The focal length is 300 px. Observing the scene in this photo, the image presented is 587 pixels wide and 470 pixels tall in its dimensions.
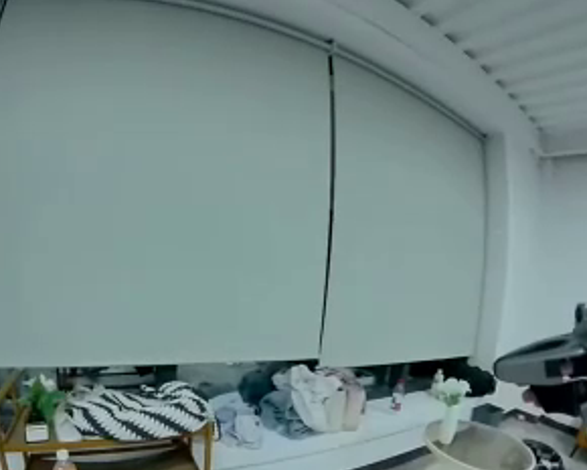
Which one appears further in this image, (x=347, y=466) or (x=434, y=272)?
(x=434, y=272)

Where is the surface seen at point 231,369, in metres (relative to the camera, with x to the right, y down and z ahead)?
(-0.351, 0.799, 1.684)

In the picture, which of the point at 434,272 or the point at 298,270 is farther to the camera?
the point at 434,272

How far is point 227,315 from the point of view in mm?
1386

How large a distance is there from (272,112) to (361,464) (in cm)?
207.0

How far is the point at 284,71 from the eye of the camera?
1.72m

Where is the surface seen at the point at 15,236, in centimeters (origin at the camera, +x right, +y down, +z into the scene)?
(-108.9, -7.7, 93.5)

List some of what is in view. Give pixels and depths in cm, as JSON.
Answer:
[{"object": "pale lowered blinds", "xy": [169, 181], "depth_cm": 131.2}]

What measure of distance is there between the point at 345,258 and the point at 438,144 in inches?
52.48

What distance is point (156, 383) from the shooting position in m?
1.27

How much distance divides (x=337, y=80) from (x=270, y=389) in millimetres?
1891

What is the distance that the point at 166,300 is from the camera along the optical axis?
1238 millimetres

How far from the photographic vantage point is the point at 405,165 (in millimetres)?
2186

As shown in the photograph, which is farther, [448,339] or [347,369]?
[448,339]

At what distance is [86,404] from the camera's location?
0.69m

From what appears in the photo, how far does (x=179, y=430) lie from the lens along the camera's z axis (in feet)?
2.38

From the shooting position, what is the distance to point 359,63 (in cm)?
205.4

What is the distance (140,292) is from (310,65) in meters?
1.58
